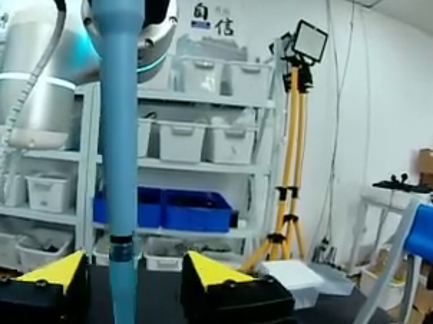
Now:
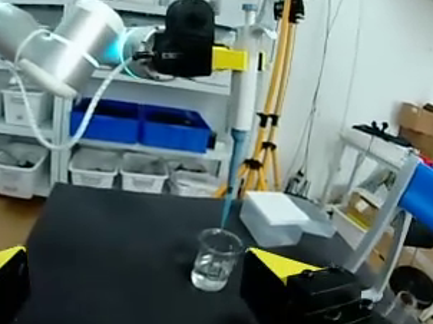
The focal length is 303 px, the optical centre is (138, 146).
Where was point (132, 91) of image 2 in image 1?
[154, 176]
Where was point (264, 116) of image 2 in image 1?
[283, 189]
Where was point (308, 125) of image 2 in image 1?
[329, 192]
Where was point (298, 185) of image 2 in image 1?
[325, 253]
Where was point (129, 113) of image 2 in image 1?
[152, 199]
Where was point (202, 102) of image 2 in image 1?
[222, 183]
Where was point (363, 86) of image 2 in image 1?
[379, 143]
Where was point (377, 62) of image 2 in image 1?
[390, 115]
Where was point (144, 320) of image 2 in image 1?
out of view
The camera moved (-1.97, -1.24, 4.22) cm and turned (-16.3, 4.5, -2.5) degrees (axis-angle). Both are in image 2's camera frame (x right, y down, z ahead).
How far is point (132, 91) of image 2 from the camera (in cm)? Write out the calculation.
In image 1: (154, 176)
Lens distortion: small
With the camera's turn undone = (154, 176) rotated by (16.3, -4.5, 2.5) degrees = (131, 89)
Disparity in y = 89 - 91 = -2 px, too small to triangulate
Depth by eye ≈ 229.7 cm
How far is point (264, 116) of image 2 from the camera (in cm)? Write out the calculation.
In image 1: (283, 189)
Lens distortion: too large to triangulate
Depth by eye ≈ 167.8 cm
